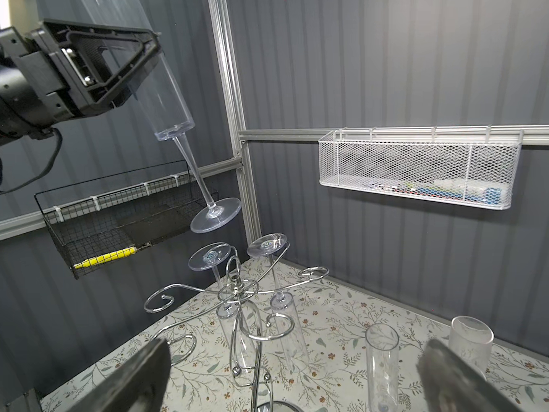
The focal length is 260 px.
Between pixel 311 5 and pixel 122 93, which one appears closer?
pixel 122 93

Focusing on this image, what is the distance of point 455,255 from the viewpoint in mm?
605

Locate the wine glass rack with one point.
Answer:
[237, 297]

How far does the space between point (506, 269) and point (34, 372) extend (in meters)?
1.14

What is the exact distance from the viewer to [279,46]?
0.77 m

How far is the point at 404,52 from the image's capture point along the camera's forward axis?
0.55 meters

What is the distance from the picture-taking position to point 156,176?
808mm

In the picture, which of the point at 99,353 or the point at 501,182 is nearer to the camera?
the point at 501,182

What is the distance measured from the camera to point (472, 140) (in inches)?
19.29

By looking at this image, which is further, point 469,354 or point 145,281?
point 145,281

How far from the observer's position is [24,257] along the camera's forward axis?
2.068 ft

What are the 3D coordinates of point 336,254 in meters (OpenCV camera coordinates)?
(0.217, 0.157, 0.872)

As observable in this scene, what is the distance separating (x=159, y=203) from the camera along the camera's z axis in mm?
814

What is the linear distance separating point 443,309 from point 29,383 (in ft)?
3.48

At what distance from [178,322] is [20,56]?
0.72 m

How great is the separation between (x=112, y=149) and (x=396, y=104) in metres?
0.73

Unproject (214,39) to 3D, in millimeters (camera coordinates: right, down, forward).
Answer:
(-197, -524, 888)

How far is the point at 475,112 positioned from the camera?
1.616 ft
